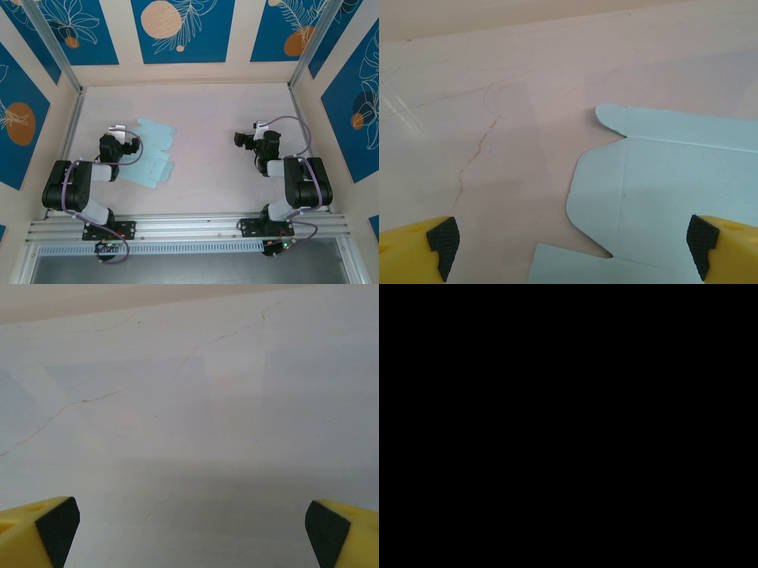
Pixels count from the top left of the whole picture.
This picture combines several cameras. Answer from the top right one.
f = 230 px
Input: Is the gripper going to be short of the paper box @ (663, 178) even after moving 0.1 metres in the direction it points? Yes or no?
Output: No.
